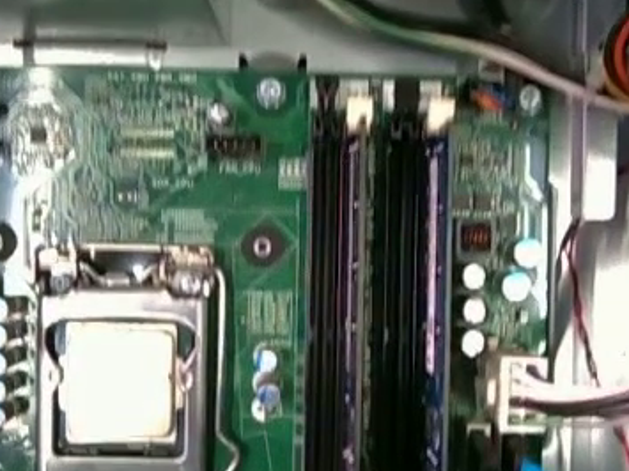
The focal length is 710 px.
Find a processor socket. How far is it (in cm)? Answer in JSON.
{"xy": [121, 383], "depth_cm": 19.1}
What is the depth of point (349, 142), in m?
0.19
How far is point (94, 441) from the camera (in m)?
0.19
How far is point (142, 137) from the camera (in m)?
0.20
